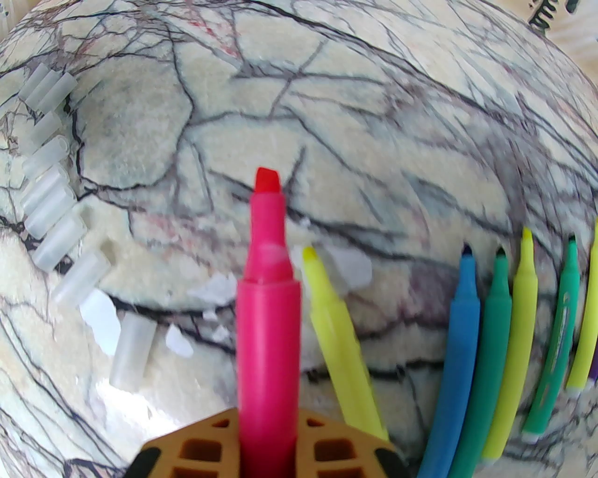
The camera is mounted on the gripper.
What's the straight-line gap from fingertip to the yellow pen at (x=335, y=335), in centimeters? 3.7 centimeters
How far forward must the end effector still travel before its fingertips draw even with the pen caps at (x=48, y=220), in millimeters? 77 millimeters
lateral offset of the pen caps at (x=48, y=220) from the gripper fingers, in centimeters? left 12.8 centimeters
